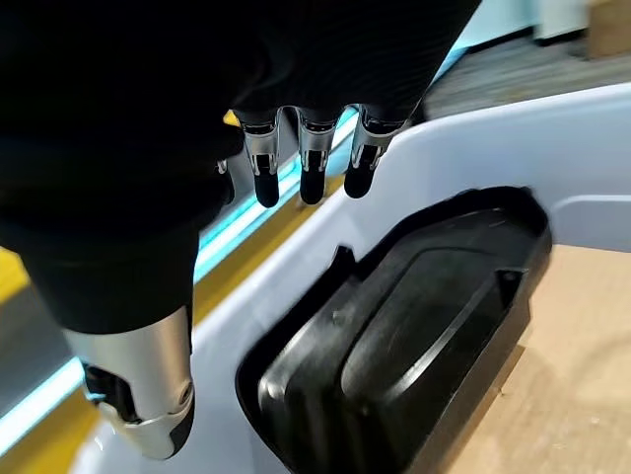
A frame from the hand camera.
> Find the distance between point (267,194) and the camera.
~7.3 inches.
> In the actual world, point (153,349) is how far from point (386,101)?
~3.4 inches.
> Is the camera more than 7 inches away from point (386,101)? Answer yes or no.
No.
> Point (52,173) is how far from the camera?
~1.8 inches.
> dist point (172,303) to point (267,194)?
~4.9 inches.
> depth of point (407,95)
~3.1 inches.
